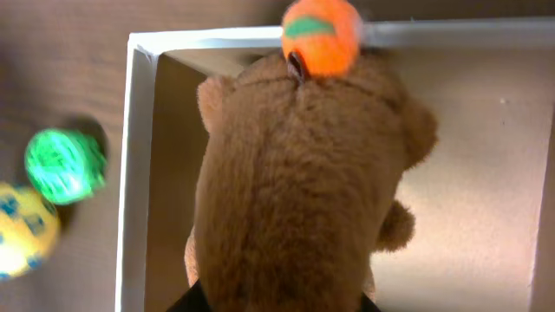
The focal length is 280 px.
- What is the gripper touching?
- Possibly the brown plush toy
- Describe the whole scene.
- A fuzzy brown plush toy fills the middle of the view, over a shallow box or tray with a white rim. An orange and green object is at the top by the rim, and a green ball and a yellow patterned ball sit to the left on a dark brown surface. The image is somewhat blurry.
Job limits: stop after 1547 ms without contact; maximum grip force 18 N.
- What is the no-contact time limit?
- 1547 ms
- Compute the depth of the point at (445, 99) in camera coordinates.
- 16.7 centimetres
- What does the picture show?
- A brown plush toy is held over a shallow white-rimmed box or tray, with small colorful balls nearby.
- Which is closer to the camera if you compare the point at (483, 146) and the point at (108, 149)?
- the point at (483, 146)
- am i right that the brown plush toy at pixel (298, 187) is further from camera than the point at (68, 46)
- no
